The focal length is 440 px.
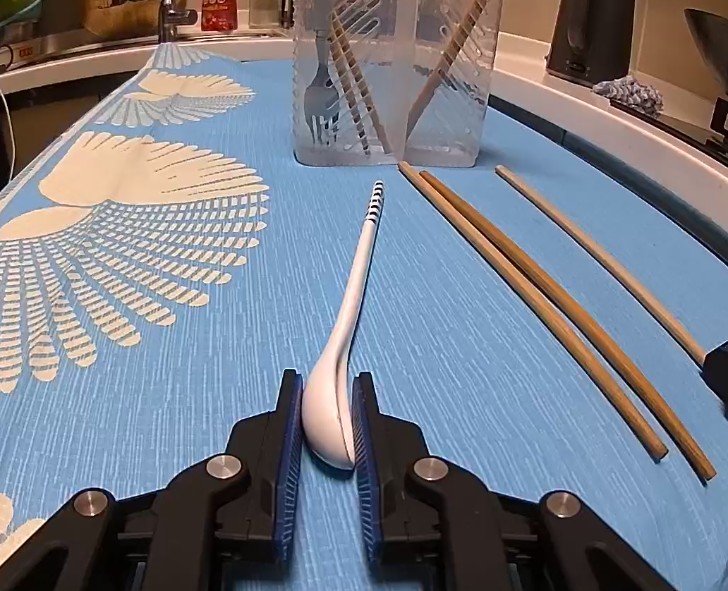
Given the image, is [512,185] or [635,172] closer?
[512,185]

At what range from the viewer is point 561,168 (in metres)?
0.35

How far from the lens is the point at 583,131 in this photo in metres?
0.39

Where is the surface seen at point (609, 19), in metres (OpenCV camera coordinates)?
(0.412, -0.437, 0.514)

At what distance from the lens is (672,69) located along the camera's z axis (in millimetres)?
715

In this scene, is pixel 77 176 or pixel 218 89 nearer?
pixel 77 176

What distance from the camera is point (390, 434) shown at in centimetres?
9.5

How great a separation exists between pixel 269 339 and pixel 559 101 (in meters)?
0.43

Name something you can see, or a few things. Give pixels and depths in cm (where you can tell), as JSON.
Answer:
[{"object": "fork", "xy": [320, 89], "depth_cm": 26.2}, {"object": "white spoon", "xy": [353, 298], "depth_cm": 16.4}, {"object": "clear plastic holder", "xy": [459, 29]}]

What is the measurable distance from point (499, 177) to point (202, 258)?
223mm

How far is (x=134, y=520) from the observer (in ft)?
0.22

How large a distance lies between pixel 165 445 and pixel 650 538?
5.70 inches

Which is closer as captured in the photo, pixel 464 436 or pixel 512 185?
pixel 464 436

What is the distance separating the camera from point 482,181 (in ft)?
0.96

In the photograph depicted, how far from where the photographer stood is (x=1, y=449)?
8.9 centimetres

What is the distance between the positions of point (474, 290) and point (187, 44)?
0.68 metres

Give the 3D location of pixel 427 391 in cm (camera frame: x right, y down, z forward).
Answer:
(2.1, 3.1, 13.6)

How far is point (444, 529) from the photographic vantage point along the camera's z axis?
6.5 cm
